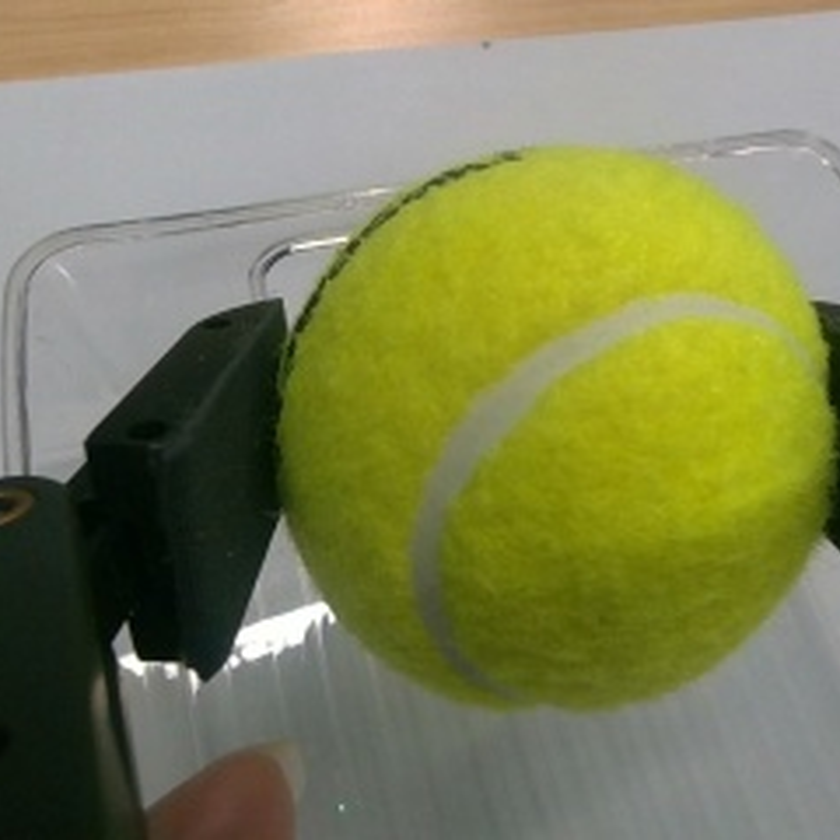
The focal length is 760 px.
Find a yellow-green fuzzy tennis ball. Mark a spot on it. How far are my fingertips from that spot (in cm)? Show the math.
Where the fingertips would meet: at (527, 387), depth ≈ 10.8 cm
Yellow-green fuzzy tennis ball: at (558, 418), depth ≈ 7.4 cm
Forward = object depth - fingertip depth = 7.4 - 10.8 = -3.4 cm
Right of the fingertips ≈ 0.2 cm
Down from the fingertips ≈ 0.4 cm
Total distance = sqrt(forward^2 + right^2 + down^2) = sqrt((-3.4)^2 + 0.2^2 + 0.4^2) = 3.4 cm
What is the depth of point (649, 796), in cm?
16.4
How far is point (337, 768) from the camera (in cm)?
15.5
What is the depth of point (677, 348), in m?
0.076
